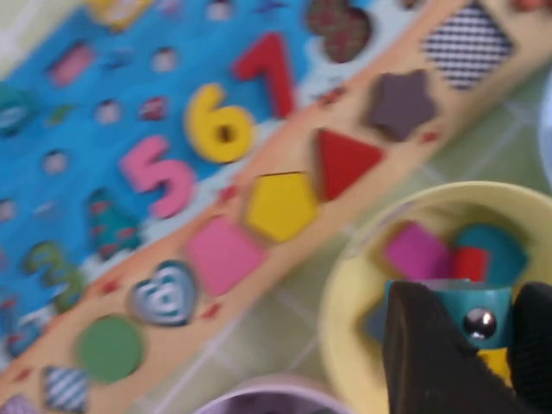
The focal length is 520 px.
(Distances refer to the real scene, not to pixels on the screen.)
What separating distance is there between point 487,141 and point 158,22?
0.18 meters

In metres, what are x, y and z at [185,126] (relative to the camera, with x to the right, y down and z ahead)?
(-0.049, -0.046, 0.278)

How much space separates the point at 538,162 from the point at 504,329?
16.4 centimetres

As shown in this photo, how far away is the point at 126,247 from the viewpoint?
286 millimetres

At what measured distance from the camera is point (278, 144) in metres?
0.27

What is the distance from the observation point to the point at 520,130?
25.2 centimetres

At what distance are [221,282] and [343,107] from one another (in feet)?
0.36

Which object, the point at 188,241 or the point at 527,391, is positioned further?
the point at 188,241

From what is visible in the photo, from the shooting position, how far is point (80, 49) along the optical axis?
0.937 ft

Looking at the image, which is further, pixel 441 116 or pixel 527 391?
pixel 441 116

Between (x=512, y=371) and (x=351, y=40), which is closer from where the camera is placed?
(x=512, y=371)

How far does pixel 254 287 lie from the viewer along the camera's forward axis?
0.28 meters

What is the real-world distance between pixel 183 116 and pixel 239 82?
35mm

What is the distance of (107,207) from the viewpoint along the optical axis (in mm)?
286

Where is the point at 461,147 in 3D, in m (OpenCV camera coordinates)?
(0.089, -0.032, 0.256)

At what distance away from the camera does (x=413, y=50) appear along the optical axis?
0.855ft

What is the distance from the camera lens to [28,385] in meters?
0.30
